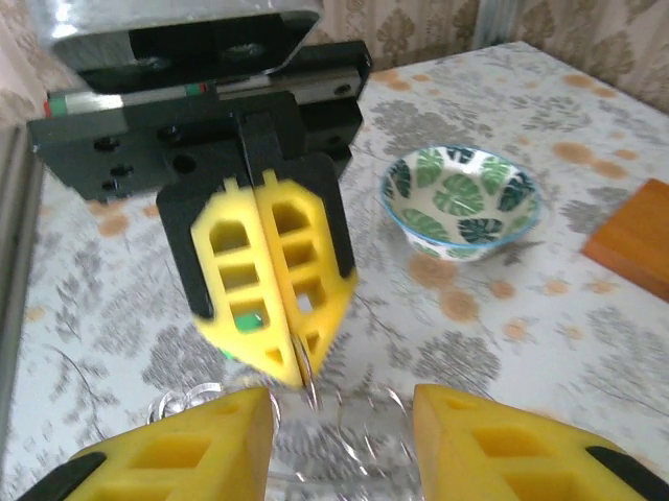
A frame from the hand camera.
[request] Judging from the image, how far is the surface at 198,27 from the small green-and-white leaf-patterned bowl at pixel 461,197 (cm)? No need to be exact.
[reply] 33
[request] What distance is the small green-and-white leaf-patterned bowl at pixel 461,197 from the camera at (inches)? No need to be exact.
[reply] 15
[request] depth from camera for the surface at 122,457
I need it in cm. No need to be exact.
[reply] 6
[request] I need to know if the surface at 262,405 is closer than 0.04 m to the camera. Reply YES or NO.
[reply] NO
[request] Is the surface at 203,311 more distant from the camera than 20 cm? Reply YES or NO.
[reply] NO
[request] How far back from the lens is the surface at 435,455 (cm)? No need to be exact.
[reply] 7
